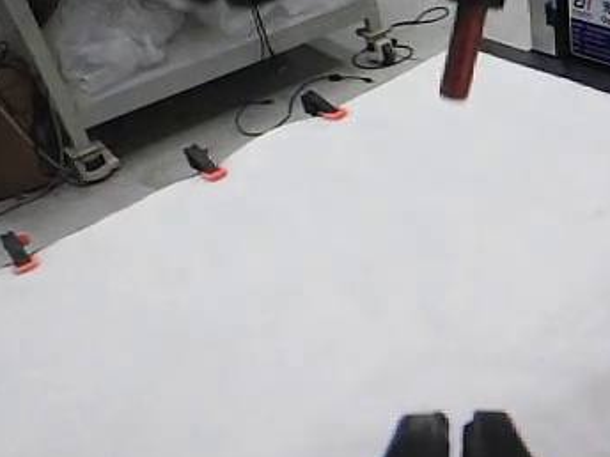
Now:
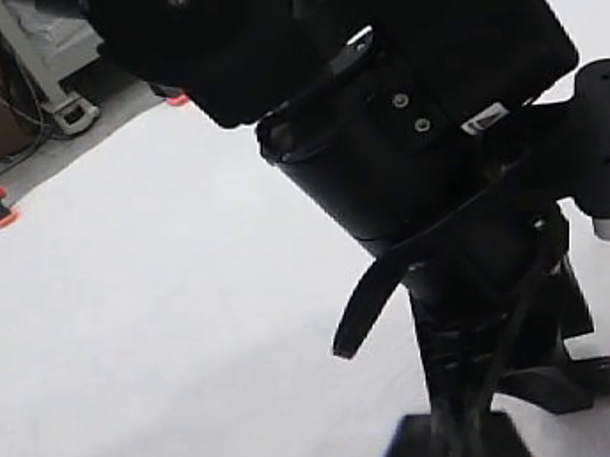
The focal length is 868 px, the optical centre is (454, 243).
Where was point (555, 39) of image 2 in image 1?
moved
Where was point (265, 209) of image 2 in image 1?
[281, 296]
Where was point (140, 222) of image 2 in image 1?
[157, 289]
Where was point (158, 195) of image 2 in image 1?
[178, 265]
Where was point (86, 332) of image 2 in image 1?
[85, 392]
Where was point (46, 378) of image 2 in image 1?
[39, 433]
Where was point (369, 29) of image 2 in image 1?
moved
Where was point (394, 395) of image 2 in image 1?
out of view
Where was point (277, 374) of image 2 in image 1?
out of view
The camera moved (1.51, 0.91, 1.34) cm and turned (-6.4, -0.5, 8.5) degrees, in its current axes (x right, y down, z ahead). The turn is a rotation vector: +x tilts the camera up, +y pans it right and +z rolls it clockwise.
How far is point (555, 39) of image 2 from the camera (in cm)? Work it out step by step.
Same point in image 1: it moved, so can't triangulate
Depth ≈ 25.0 cm
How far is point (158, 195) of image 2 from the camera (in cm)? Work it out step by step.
Same point in image 1: (178, 265)
Lens distortion: small
With the camera's turn undone = (178, 265) rotated by (6.4, 0.5, -8.5) degrees = (185, 208)
Shift in x = 185 - 158 = 27 px
Pixels from centre = 185 - 454 = -269 px
Depth = (focal length · move right - pixels from centre · move ahead) / shift = (868 · 1.51 - (-269) · 1.34) / 27 = (1310.68 - (-360.46)) / 27 = 1671.14 / 27 = 61.9 cm
